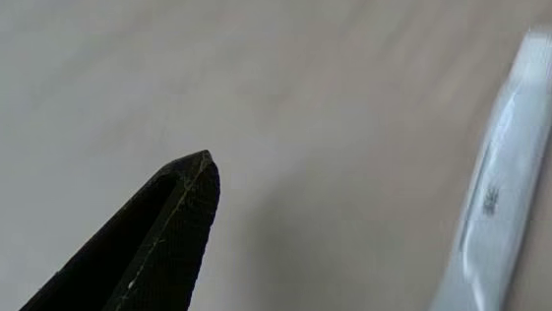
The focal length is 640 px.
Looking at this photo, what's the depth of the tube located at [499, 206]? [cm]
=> roughly 12.7 centimeters
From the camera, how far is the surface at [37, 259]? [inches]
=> roughly 6.2 inches
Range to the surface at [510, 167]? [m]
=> roughly 0.128 meters
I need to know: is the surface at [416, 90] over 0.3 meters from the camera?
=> nope
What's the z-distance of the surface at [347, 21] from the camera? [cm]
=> roughly 15.4 centimeters
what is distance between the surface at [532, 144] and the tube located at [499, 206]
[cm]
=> roughly 1.6 centimeters
